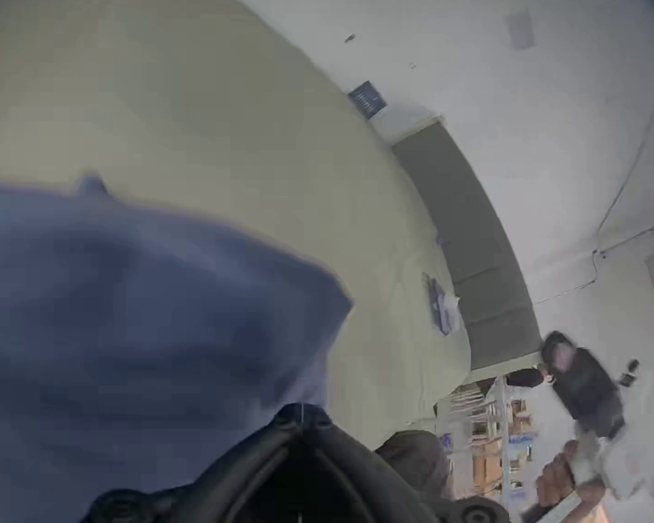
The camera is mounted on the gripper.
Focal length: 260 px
Operator: Compute the depth of the spot at (413, 417) in camera coordinates. (Unit: centimetres) Just the number.
Robot: 34.5
Operator: the depth at the spot at (207, 96), in centimetres? Just the number.
Robot: 22.3
Operator: I'd like the distance from the camera to the spot at (428, 315). (Unit: centimetres) Just the number.
Robot: 58.7
Operator: how far away is the spot at (395, 149) from the camera in this shot
(Unit: centimetres) Just the number.
Robot: 122.3
Operator: How far from the camera would you say the spot at (227, 85) is, in centimetres? Just the number.
Robot: 26.1
Operator: Checking: how far is the spot at (379, 173) from my camera right now, in centimetres? Just the number.
Robot: 70.1
Operator: What's the z-distance of the spot at (476, 129) from the camera, in centimetres? Just the number.
Robot: 126.6
